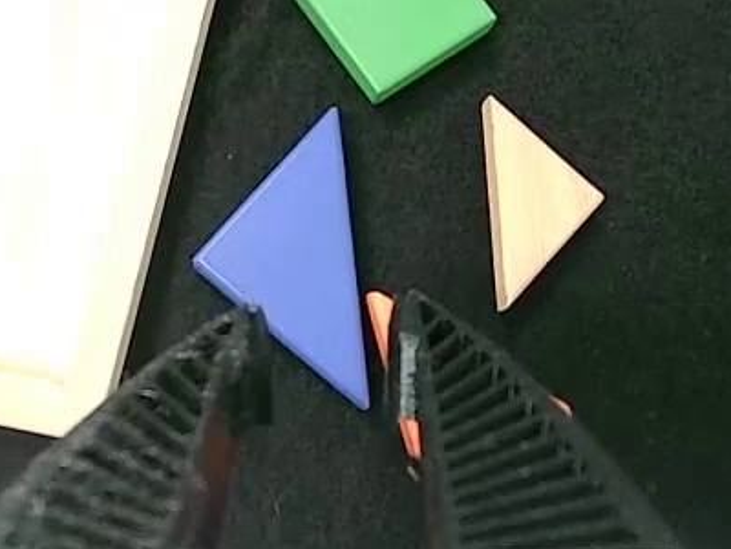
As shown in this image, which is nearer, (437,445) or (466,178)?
(437,445)

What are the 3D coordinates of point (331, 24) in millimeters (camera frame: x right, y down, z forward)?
(-8, -57, 187)

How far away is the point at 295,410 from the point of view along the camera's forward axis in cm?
17.9

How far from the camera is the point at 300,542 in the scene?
0.17 metres

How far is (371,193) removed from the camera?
0.623 feet

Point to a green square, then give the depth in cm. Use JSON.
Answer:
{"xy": [393, 0], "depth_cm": 18.9}

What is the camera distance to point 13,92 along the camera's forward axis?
0.18m

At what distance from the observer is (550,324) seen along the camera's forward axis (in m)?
0.19

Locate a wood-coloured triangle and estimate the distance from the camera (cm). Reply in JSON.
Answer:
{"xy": [529, 202], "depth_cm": 18.7}

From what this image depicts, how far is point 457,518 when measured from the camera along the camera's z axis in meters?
0.09

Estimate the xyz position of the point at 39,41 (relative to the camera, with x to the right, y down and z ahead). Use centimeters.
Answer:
(-7.4, -5.3, 18.4)

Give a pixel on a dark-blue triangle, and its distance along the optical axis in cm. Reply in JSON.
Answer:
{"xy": [296, 251], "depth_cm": 17.7}

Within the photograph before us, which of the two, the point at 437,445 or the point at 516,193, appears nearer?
the point at 437,445

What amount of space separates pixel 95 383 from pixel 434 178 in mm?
87

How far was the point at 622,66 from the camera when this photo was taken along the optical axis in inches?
8.00

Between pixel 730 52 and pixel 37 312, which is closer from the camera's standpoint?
pixel 37 312

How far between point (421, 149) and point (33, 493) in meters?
0.13

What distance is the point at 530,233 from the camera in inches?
7.31

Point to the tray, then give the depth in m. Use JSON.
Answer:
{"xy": [169, 143], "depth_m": 0.182}

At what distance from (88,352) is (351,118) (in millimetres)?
79

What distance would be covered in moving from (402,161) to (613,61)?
0.193ft
